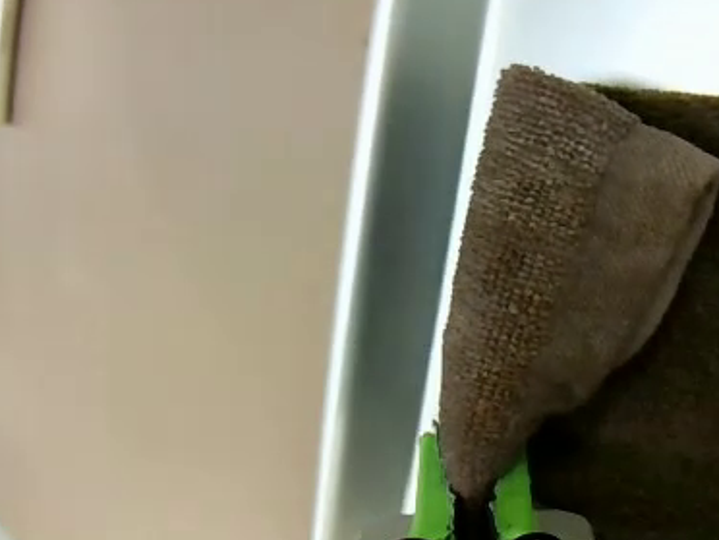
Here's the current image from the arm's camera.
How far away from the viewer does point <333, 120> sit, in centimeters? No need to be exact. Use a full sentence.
The z-distance from the camera to point <333, 120> is 21 cm.
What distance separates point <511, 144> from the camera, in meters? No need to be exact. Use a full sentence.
Relative to the camera, point <511, 144> sits at a depth of 0.12 m.
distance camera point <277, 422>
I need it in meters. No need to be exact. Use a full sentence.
The z-distance from the camera to point <277, 422> is 0.25 m.
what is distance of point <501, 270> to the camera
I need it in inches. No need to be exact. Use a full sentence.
Point <501, 270> appears at a camera distance of 5 in.
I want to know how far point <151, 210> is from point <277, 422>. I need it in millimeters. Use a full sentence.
A straight line from point <151, 210> to point <277, 422> would be 101 mm long.
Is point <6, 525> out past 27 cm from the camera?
yes
